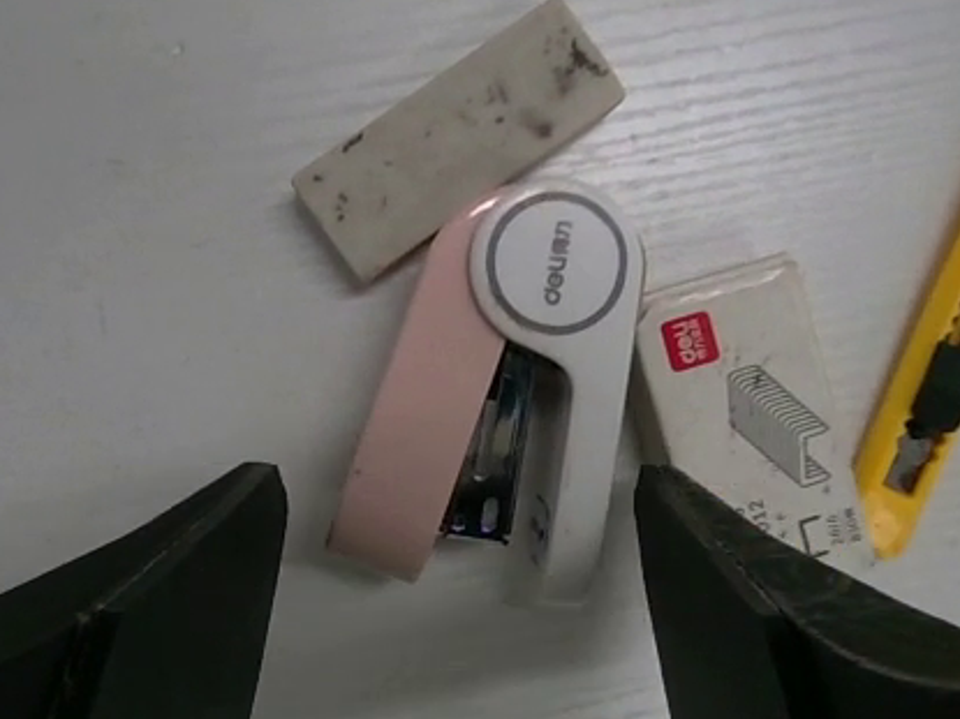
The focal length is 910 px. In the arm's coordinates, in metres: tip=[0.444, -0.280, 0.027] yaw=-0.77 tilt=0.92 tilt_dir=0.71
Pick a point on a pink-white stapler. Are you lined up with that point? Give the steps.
Pink-white stapler: pixel (535, 269)
Spot straight below the gripper: (456, 483)
Error right in the picture ≈ 0.011 m
Error up in the picture ≈ 0.033 m
Picture right, in the arm's axes = (cos(yaw), sin(yaw)) = (cos(-0.77), sin(-0.77)) = (0.718, -0.696)
Picture up, in the arm's axes = (-sin(yaw), cos(yaw)) = (0.696, 0.718)
Move = error right × picture right + error up × picture up = 0.011 × (0.718, -0.696) + 0.033 × (0.696, 0.718) = (0.031, 0.016) m
New position = tip + move = (0.444, -0.280) + (0.031, 0.016) = (0.475, -0.264) m
Distance to move = √(0.031² + 0.016²) = 0.035 m
Lined up (within 0.02 m)? 0.035 ≥ 0.02, so no
